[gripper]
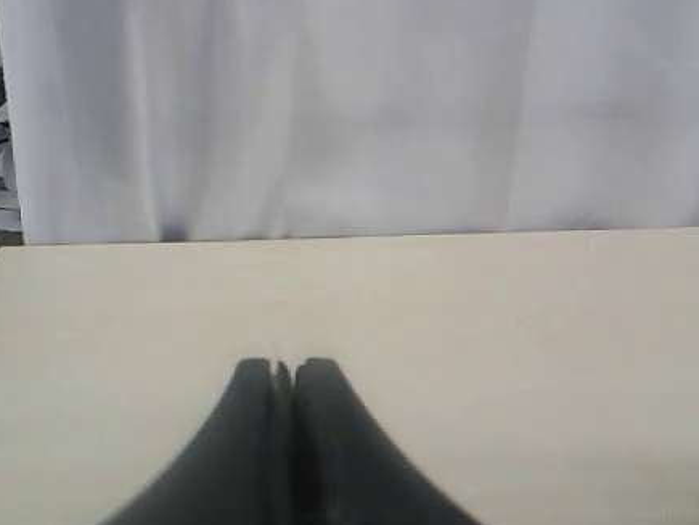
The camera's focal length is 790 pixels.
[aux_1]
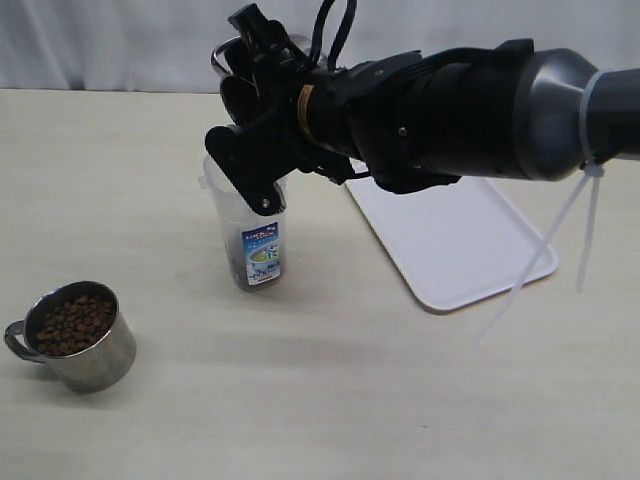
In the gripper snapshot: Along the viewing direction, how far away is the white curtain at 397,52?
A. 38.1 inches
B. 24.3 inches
B.
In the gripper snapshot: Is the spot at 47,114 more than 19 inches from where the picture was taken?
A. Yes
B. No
A.
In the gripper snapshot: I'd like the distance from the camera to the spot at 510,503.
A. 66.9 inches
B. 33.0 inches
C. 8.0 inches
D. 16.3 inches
D.
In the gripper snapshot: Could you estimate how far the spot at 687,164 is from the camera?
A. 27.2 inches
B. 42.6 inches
A.
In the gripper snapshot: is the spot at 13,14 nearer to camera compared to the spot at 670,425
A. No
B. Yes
A.
